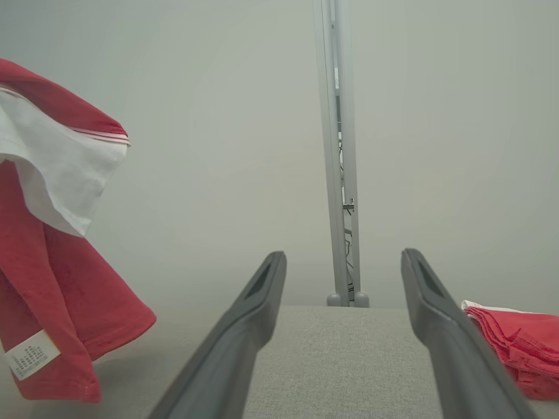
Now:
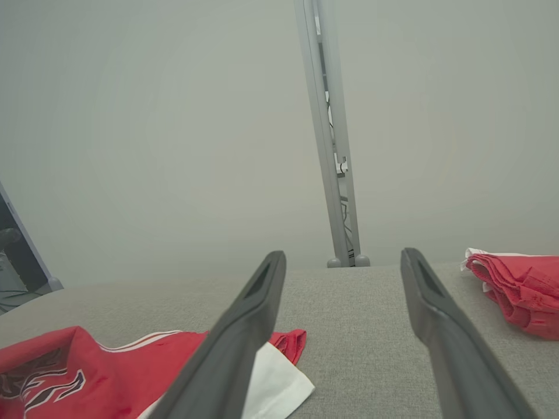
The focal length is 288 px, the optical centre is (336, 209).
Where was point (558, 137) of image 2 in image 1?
[555, 194]
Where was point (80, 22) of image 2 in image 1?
[118, 55]
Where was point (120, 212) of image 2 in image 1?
[131, 232]
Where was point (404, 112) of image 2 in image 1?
[410, 159]
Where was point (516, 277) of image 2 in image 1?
[506, 336]
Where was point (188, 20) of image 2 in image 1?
[218, 63]
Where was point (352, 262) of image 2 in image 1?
[352, 297]
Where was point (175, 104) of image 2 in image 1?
[197, 136]
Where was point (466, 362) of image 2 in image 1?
on the gripper
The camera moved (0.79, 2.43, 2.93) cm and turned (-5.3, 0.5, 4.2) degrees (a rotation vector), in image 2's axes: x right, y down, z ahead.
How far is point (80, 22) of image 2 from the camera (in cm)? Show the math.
Same point in image 1: (118, 55)
Lens distortion: too large to triangulate
Depth by eye ~ 63.6 cm
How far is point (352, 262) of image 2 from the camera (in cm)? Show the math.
Same point in image 1: (352, 297)
Lens distortion: small
Corrected for the turn = (352, 297) rotated by (5.3, -0.5, -4.2) degrees = (354, 267)
Shift in y = 267 - 262 = 5 px, too small to triangulate
Depth by eye ~ 78.3 cm
